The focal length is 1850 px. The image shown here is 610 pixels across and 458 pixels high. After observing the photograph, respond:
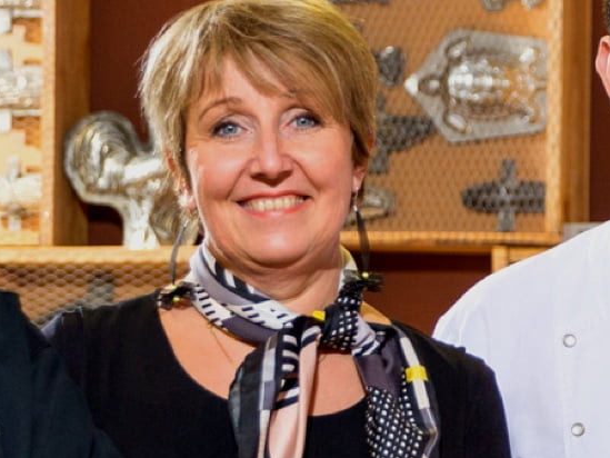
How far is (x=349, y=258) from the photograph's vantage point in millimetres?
2648

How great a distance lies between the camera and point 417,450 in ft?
6.07

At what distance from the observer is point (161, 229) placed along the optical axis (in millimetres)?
3999

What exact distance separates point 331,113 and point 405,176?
2.03m

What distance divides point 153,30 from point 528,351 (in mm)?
2322

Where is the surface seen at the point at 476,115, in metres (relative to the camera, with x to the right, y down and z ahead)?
(0.36, -0.24, 3.86)

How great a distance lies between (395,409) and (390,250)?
2047mm

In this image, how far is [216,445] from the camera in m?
1.87

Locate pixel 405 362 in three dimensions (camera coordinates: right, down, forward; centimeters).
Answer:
(10, 14, 192)

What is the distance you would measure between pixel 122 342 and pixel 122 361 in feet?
0.08

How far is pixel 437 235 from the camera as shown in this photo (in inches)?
148

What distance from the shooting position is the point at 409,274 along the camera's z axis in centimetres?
409

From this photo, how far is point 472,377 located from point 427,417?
141 mm

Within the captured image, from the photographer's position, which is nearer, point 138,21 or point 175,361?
point 175,361

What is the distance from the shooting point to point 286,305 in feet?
6.50

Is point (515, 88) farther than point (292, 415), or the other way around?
point (515, 88)

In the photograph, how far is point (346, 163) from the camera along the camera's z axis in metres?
1.95

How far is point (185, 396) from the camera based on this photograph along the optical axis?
6.21 feet

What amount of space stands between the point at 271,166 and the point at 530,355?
0.43 metres

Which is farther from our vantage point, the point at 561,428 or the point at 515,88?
the point at 515,88

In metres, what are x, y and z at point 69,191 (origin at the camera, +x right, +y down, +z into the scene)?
(-0.51, -0.08, 4.15)
